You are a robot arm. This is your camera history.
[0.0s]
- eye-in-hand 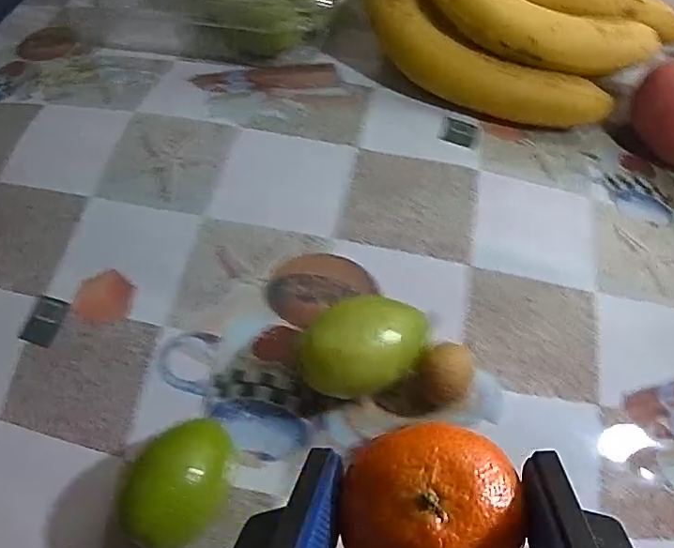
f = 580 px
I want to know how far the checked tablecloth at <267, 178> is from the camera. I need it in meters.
0.302 m
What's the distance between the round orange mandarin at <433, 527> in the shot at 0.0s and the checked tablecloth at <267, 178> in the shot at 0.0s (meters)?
0.234 m
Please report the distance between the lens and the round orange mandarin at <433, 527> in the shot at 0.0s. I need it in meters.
0.094 m
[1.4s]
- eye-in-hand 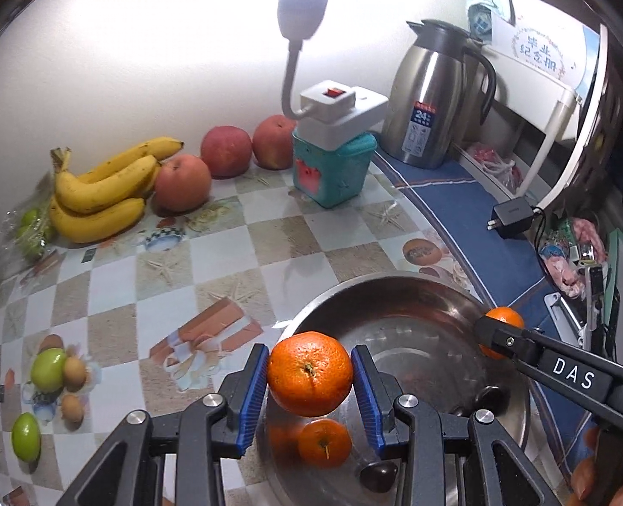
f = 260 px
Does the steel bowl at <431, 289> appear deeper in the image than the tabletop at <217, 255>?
no
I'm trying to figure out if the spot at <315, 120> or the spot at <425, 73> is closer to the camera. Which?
the spot at <315, 120>
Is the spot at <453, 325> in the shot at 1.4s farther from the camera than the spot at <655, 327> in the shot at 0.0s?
no
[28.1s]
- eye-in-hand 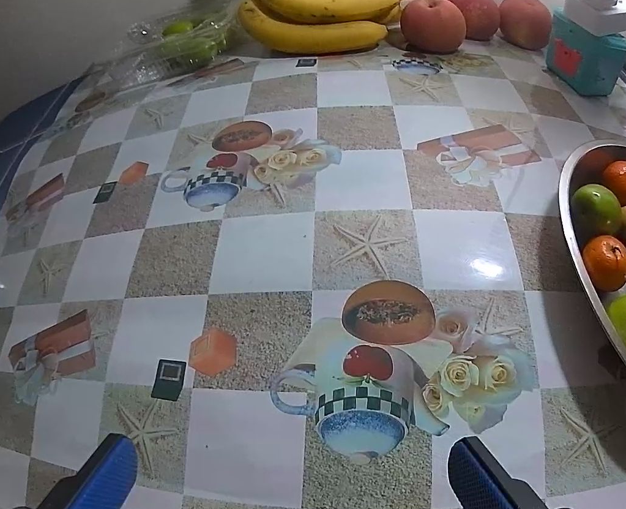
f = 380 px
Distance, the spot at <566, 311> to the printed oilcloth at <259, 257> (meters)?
0.207 m
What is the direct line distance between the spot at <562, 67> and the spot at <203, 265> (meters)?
0.447 m
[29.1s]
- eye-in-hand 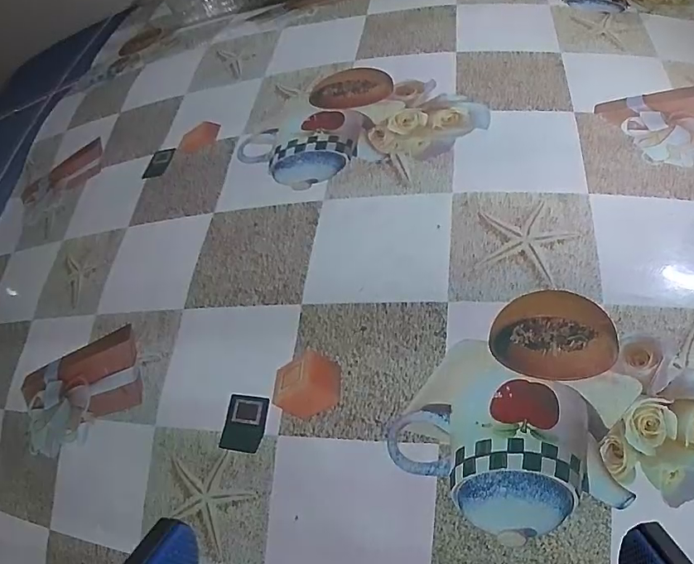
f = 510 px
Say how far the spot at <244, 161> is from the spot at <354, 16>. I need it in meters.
0.159 m
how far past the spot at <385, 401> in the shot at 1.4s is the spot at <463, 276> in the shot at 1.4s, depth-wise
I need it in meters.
0.203 m
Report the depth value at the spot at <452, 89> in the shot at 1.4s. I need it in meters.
0.324 m
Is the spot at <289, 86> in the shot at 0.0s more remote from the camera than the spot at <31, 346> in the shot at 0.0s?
yes
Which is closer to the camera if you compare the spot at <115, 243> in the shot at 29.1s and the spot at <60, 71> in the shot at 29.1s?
the spot at <115, 243> in the shot at 29.1s
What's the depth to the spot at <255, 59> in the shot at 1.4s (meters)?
0.321 m
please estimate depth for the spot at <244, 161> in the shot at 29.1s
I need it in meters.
0.306 m
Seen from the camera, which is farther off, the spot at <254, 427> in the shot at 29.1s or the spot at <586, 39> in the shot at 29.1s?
the spot at <586, 39> in the shot at 29.1s
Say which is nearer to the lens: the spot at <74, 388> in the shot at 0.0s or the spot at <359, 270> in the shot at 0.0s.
the spot at <74, 388> in the shot at 0.0s
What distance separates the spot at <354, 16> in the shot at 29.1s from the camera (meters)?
0.362 m
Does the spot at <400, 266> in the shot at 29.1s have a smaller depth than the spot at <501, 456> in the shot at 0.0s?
no
